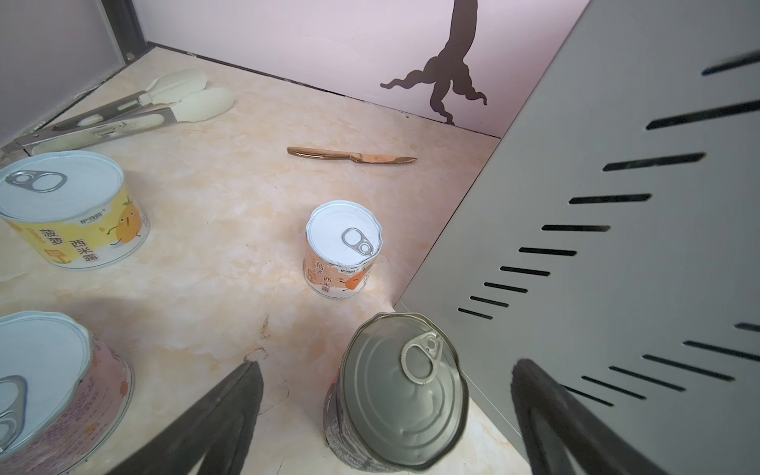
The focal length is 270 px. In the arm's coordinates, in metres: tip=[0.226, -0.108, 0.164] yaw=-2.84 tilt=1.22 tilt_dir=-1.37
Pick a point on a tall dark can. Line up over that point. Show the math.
Tall dark can: pixel (401, 395)
Spot straight below the gripper: (354, 411)
Offset right in the image ≈ 0.024 m
Offset up in the image ≈ 0.007 m
Image right, in the arm's axes = (cos(yaw), sin(yaw)) = (cos(-2.84), sin(-2.84)) = (-0.955, -0.297)
Image up, in the arm's axes = (-sin(yaw), cos(yaw)) = (0.297, -0.955)
Move = offset right * image right + offset up * image up = 0.024 * (-0.955, -0.297) + 0.007 * (0.297, -0.955) = (-0.021, -0.014) m
Goal = tip + move = (0.226, -0.108) + (-0.021, -0.014) = (0.205, -0.122) m
Length of the move = sqrt((-0.021)^2 + (-0.014)^2) = 0.025 m
Lined up before the move (within 0.02 m)? 0.025 >= 0.02, so no
